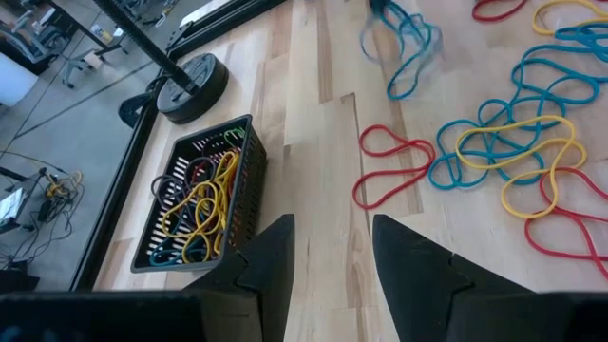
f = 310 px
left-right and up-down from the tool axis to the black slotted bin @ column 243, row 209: left: 2.7 inches / down: 2.8 inches
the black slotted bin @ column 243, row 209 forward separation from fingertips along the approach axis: 6.2 inches
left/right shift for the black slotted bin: left: 2.7 inches
